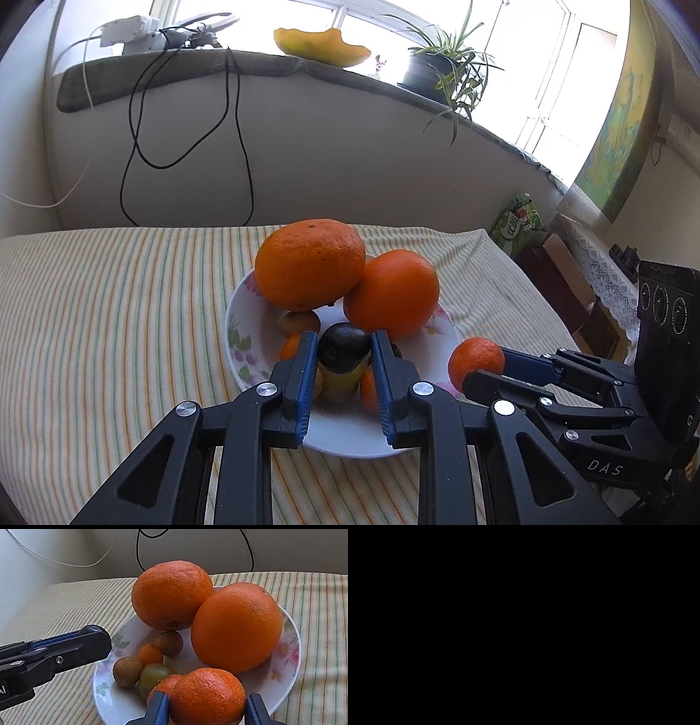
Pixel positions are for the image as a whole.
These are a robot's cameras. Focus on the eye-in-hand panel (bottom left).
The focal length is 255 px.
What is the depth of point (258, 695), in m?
0.114
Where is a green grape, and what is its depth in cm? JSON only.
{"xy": [155, 673], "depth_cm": 19.2}
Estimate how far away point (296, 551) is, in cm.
45.7
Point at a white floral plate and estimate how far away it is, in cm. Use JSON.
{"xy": [289, 638], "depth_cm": 18.8}
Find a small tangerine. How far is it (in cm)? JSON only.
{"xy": [207, 702], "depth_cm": 10.7}
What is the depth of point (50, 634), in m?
0.343
